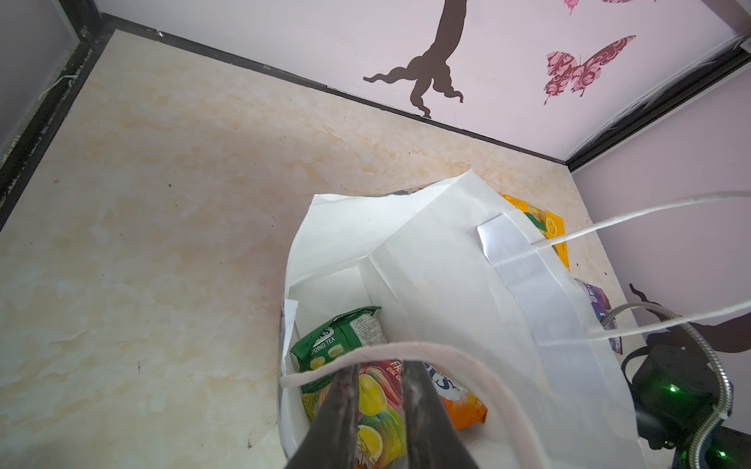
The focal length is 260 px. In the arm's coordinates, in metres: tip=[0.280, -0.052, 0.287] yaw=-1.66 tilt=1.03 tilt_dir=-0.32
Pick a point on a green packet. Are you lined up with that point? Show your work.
Green packet: pixel (341, 337)
Spot straight below the gripper: (296, 381)
Error right in the picture ≈ 0.042 m
Error up in the picture ≈ 0.042 m
Picture right, in the arm's axes = (cos(yaw), sin(yaw)) = (cos(-1.66), sin(-1.66)) = (-0.089, -0.996)
Picture up, in the arm's axes = (-sin(yaw), cos(yaw)) = (0.996, -0.089)
Move = error right × picture right + error up × picture up = 0.042 × (-0.089, -0.996) + 0.042 × (0.996, -0.089) = (0.038, -0.046) m
New position = tip + move = (0.280, -0.052) + (0.038, -0.046) = (0.318, -0.098) m
Distance to move = √(0.038² + (-0.046)²) = 0.060 m
Lined up (within 0.02 m)? 0.060 ≥ 0.02, so no
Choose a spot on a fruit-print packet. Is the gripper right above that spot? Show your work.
Fruit-print packet: pixel (378, 405)
Spot straight below the gripper: (296, 381)
Error right in the picture ≈ 0.063 m
Error up in the picture ≈ -0.019 m
Picture right, in the arm's axes = (cos(yaw), sin(yaw)) = (cos(-1.66), sin(-1.66)) = (-0.089, -0.996)
Picture up, in the arm's axes = (-sin(yaw), cos(yaw)) = (0.996, -0.089)
Move = error right × picture right + error up × picture up = 0.063 × (-0.089, -0.996) + (-0.019) × (0.996, -0.089) = (-0.025, -0.061) m
New position = tip + move = (0.280, -0.052) + (-0.025, -0.061) = (0.255, -0.113) m
Distance to move = √((-0.025)² + (-0.061)²) = 0.066 m
Lined up (within 0.02 m)? 0.066 ≥ 0.02, so no
